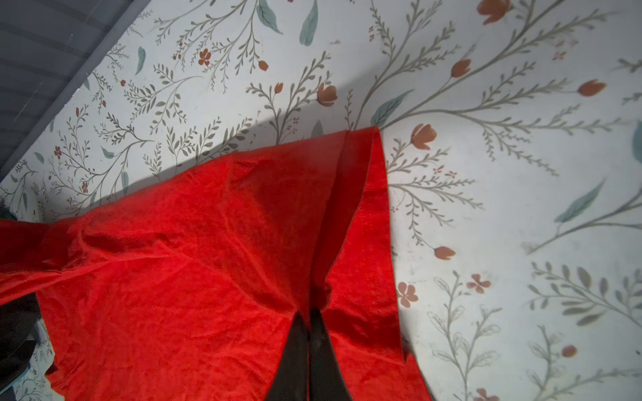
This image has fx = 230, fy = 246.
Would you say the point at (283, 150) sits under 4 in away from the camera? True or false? false
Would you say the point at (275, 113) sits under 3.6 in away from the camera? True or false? false
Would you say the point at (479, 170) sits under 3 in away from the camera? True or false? false
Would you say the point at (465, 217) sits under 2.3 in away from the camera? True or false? false
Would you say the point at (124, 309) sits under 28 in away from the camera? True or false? true
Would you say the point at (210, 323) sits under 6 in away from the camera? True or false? false
